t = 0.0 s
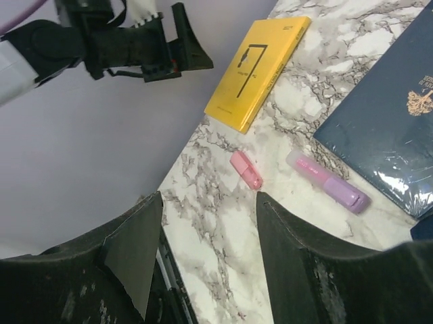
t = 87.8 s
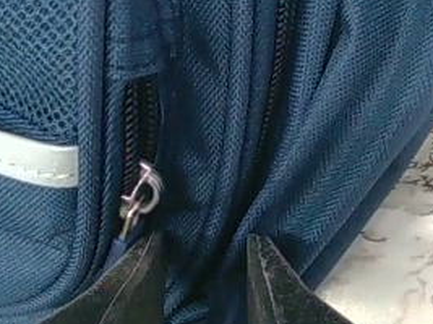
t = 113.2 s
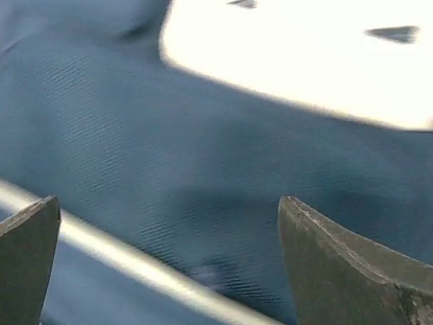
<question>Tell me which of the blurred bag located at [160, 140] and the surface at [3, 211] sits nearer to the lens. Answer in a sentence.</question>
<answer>Measured from the camera, the closer of the blurred bag located at [160, 140] and the surface at [3, 211] is the blurred bag located at [160, 140].</answer>
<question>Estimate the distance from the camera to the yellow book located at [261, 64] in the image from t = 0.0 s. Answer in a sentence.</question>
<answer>From the look of it, the yellow book located at [261, 64] in the image from t = 0.0 s is 47.3 centimeters from the camera.</answer>
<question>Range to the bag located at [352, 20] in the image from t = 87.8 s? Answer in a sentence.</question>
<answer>The camera is separated from the bag located at [352, 20] in the image from t = 87.8 s by 13.2 centimeters.</answer>
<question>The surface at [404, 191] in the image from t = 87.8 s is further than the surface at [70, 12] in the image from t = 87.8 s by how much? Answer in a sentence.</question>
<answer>Relative to the camera, the surface at [404, 191] in the image from t = 87.8 s is deeper than the surface at [70, 12] in the image from t = 87.8 s by 6.3 centimeters.</answer>
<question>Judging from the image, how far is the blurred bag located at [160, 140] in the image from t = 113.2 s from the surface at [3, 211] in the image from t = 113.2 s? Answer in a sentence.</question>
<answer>As the crow flies, the blurred bag located at [160, 140] in the image from t = 113.2 s to the surface at [3, 211] in the image from t = 113.2 s is 11.9 centimeters.</answer>
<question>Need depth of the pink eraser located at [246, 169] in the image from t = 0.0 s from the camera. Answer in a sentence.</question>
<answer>The pink eraser located at [246, 169] in the image from t = 0.0 s sits 41.0 centimeters from the camera.</answer>
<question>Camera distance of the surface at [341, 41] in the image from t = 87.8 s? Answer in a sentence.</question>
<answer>The range from the camera to the surface at [341, 41] in the image from t = 87.8 s is 13.4 centimeters.</answer>
